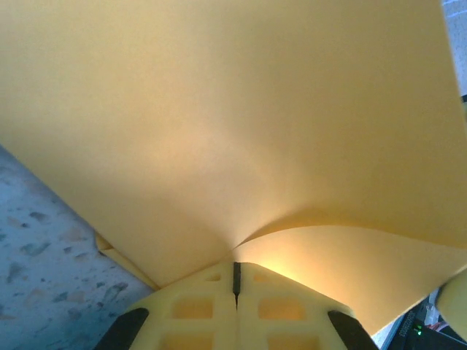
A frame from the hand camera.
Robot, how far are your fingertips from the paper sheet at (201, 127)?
0.05 m, roughly.
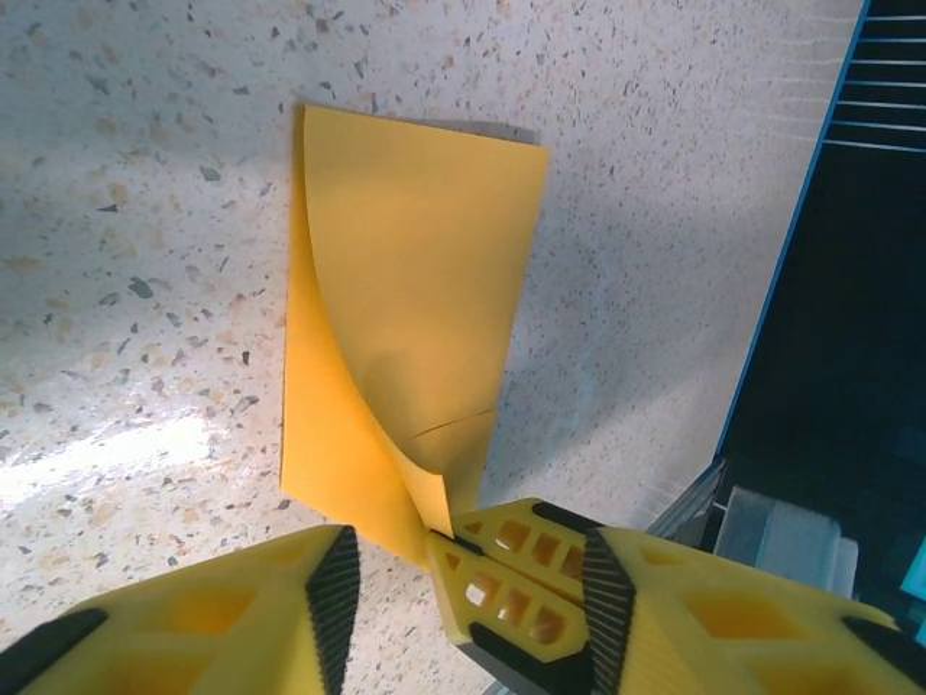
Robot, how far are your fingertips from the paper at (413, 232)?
0.10 m, roughly.
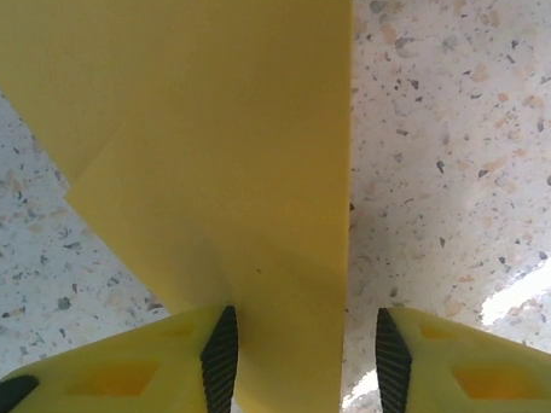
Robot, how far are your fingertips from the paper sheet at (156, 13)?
0.08 m, roughly.
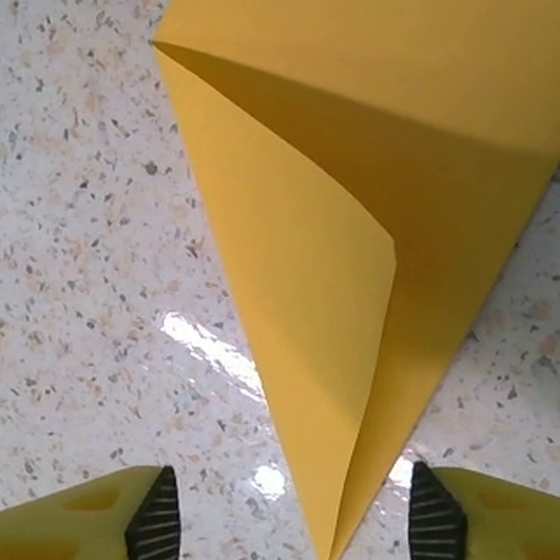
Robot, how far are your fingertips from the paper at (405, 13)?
0.10 m, roughly.
